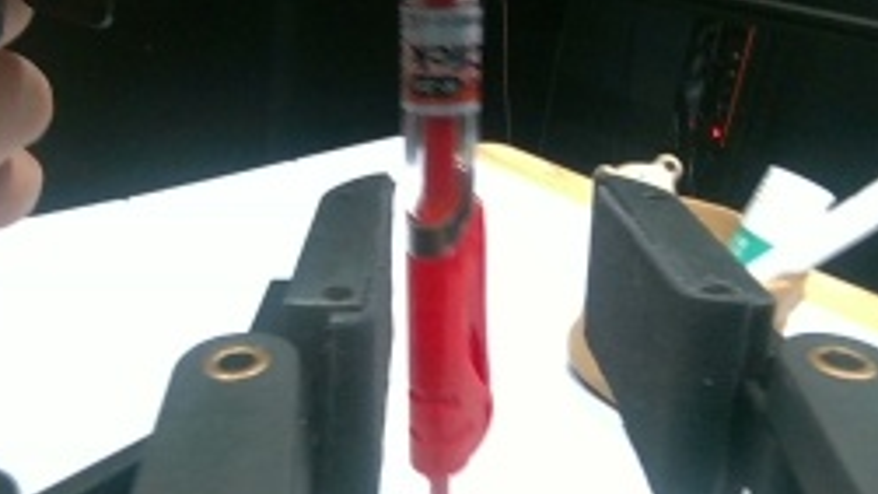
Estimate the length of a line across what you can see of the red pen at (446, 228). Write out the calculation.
True size ≈ 1.2 cm
Endpoints: (409, 229), (482, 228)
Size in pixels = √((482 - 409)² + (229 - 228)²) = 73 px
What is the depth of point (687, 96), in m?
1.927
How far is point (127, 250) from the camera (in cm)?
39.7
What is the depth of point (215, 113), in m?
1.289
